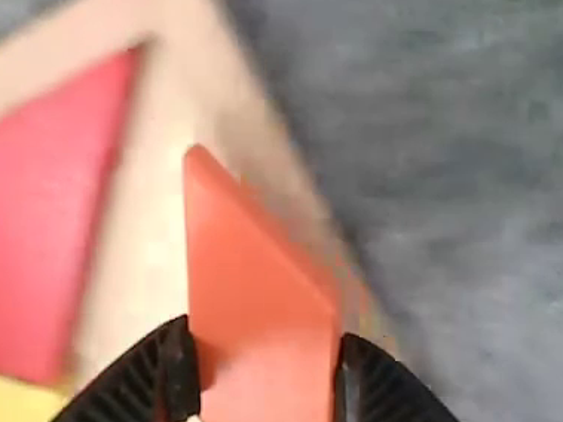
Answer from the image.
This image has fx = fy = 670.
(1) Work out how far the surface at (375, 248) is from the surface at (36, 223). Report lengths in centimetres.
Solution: My estimate is 6.3 centimetres.
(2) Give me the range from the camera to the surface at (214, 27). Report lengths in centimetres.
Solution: 10.7 centimetres or so.
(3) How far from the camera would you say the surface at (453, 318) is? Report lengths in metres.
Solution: Roughly 0.135 metres.
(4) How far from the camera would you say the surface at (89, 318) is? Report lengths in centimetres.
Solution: 13.7 centimetres from the camera.
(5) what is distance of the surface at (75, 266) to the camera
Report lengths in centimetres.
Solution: Depth: 12.4 centimetres.
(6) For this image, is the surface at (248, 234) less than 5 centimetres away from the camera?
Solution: no
